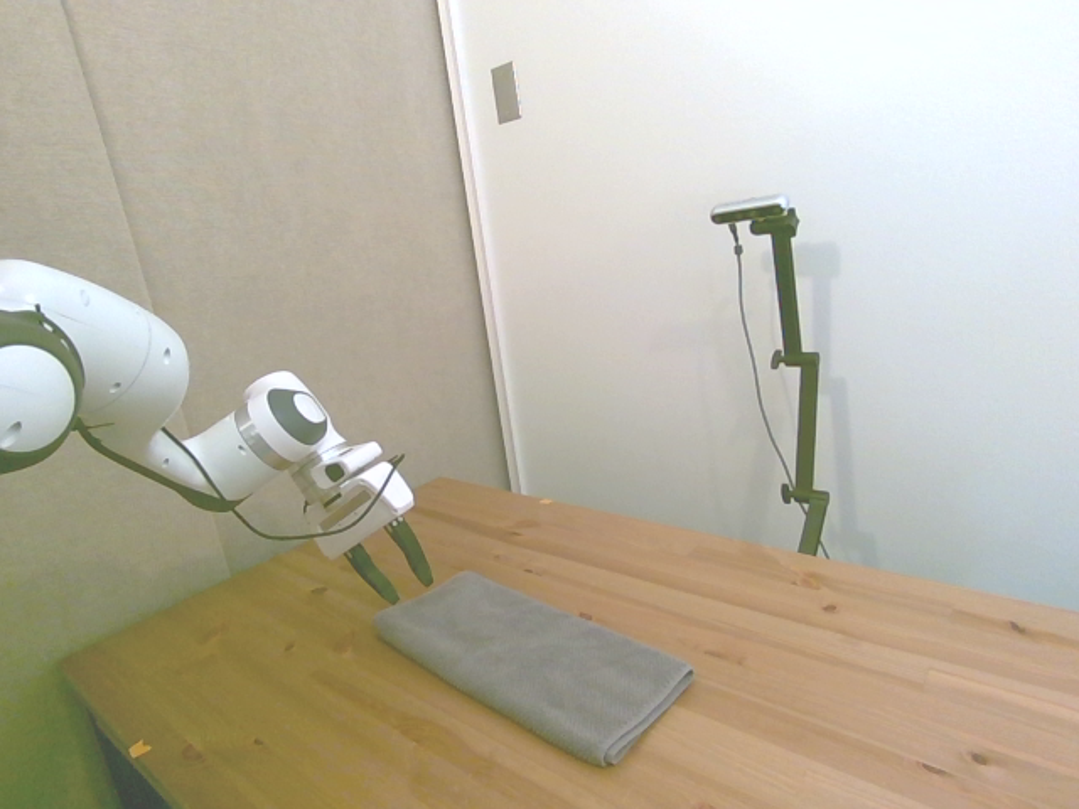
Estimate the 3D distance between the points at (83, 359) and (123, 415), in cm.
7.8
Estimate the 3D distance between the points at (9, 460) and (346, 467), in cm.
43.3
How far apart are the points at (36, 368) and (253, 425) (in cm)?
35.7
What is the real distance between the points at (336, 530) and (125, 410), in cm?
38.5
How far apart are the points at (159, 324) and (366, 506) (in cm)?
35.8
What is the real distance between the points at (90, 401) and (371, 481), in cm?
34.1
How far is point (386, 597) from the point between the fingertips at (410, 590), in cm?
4.2
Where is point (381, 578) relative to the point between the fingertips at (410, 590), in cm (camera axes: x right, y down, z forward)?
-4.5, -1.0, 2.4
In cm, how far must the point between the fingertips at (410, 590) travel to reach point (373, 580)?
5.8
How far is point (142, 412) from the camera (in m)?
0.603
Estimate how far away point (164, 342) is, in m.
0.598
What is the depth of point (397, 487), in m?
0.857
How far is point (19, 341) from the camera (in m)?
0.426
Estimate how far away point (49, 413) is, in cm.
43.7
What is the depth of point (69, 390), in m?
0.458
